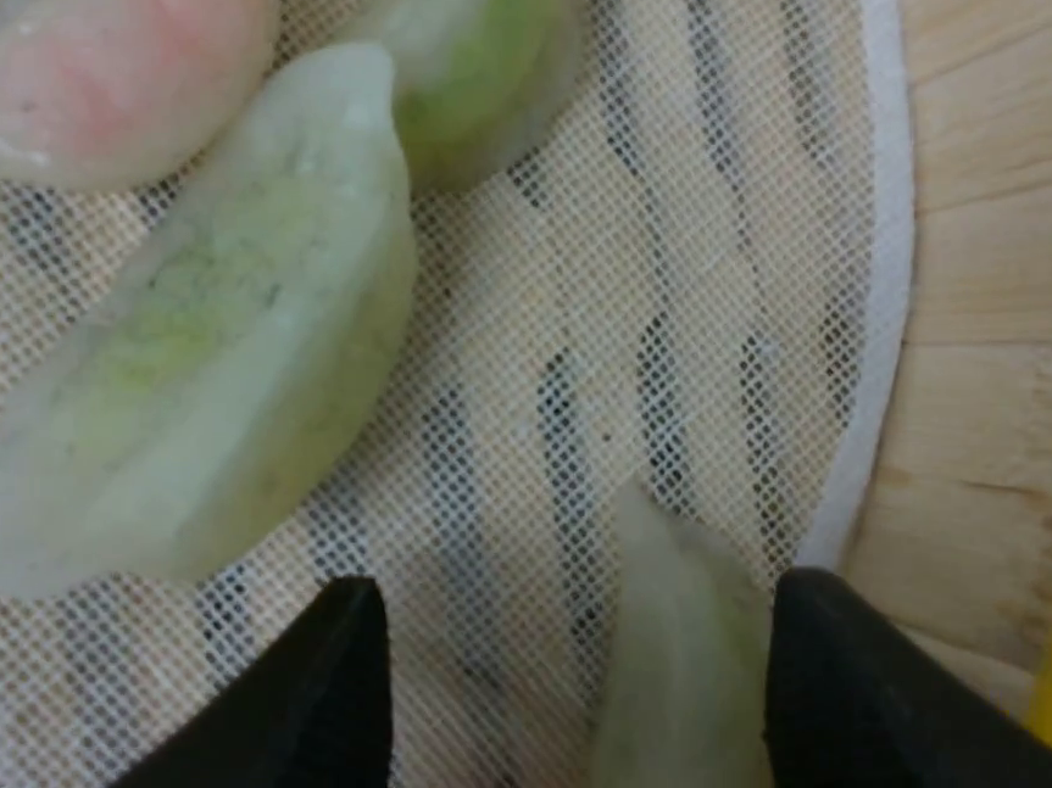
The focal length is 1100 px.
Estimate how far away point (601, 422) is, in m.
0.142
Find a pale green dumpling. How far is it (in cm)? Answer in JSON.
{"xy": [188, 412], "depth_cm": 11.0}
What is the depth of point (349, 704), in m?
0.094
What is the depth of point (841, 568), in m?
0.151
